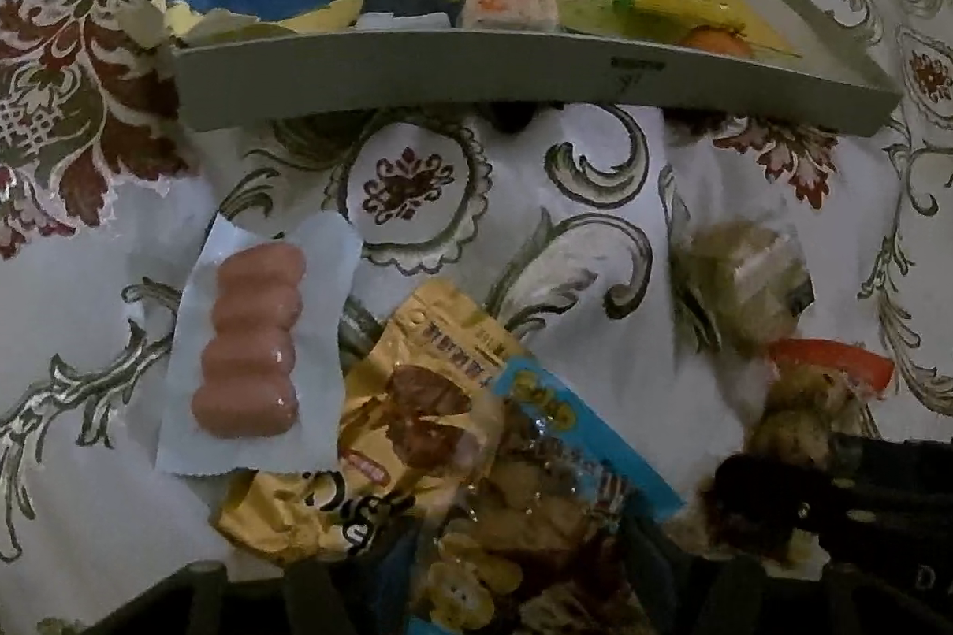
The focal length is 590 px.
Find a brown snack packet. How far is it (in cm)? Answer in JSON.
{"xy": [421, 419], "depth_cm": 17.3}
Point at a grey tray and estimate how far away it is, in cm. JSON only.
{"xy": [293, 75], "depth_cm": 16.3}
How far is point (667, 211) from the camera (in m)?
0.20
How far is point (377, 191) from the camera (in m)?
0.20
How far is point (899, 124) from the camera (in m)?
0.27
